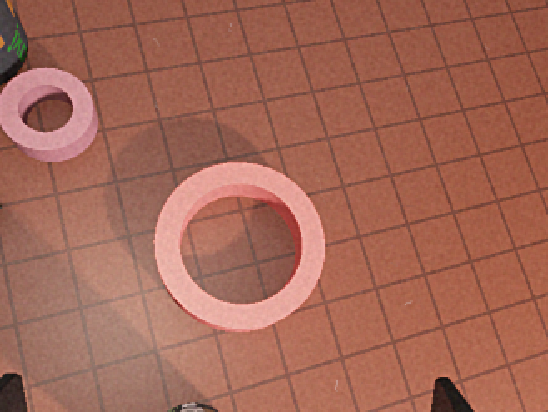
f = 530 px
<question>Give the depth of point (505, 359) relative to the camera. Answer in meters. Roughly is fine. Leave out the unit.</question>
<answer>0.35</answer>
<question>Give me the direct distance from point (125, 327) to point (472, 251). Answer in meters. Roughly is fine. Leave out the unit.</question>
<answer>0.24</answer>
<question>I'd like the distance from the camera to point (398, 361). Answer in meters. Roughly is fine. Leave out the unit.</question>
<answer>0.34</answer>
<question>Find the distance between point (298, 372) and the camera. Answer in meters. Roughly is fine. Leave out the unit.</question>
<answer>0.33</answer>
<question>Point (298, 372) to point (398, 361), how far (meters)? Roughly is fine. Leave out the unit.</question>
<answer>0.07</answer>
